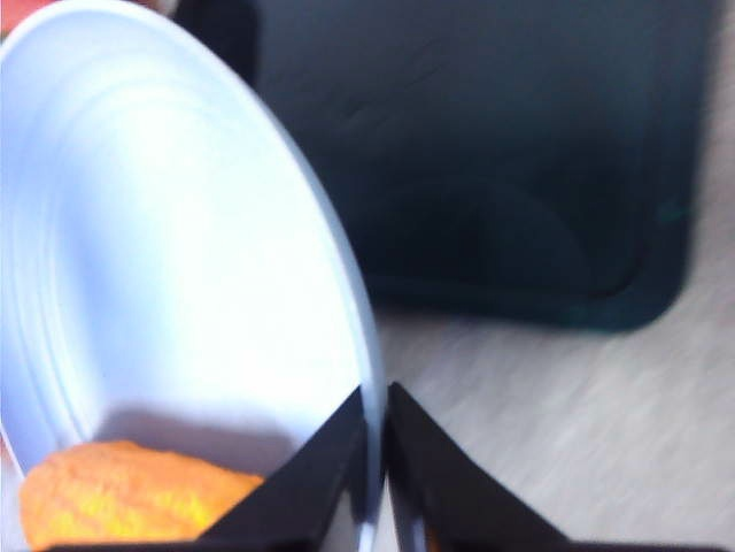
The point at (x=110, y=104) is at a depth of 17.4 cm.
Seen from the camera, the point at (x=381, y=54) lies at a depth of 23.3 cm.
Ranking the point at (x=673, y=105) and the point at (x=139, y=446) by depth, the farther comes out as the point at (x=139, y=446).
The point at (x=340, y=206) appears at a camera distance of 24.2 cm.
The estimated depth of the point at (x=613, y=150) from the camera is 17.6 cm.
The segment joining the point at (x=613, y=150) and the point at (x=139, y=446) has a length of 20.1 cm.
